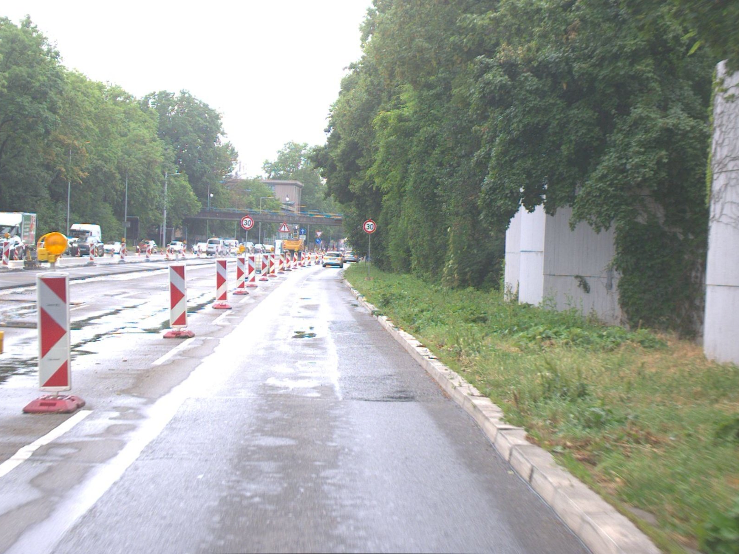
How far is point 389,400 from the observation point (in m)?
16.4

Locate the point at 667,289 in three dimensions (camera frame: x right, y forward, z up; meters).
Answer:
(5.26, 28.02, -0.22)

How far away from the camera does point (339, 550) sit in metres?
8.17

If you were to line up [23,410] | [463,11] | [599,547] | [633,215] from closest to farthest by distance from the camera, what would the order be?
[599,547] < [23,410] < [633,215] < [463,11]

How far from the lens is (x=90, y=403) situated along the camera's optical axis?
48.0ft

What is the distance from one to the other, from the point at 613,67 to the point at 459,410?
51.4ft

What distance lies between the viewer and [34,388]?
1652 centimetres

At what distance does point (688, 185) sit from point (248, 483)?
18815 millimetres

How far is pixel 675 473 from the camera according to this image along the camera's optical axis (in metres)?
10.0

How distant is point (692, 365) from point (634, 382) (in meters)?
1.89

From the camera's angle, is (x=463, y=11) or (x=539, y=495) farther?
(x=463, y=11)

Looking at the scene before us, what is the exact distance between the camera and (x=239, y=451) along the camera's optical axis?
11.9 metres

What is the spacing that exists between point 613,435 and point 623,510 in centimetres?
278

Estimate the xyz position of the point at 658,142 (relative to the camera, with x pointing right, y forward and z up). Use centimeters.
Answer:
(484, 2655, 223)

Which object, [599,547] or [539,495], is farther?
[539,495]

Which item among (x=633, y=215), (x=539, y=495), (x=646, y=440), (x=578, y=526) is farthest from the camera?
(x=633, y=215)

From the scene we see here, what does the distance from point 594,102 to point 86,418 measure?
648 inches

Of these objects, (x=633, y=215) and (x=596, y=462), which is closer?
(x=596, y=462)

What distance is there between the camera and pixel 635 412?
13.0 metres

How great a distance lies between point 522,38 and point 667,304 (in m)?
6.62

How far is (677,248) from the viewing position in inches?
1102

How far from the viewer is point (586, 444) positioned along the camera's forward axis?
459 inches

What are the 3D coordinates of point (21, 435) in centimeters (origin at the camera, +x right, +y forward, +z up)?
(-277, 1256, -125)
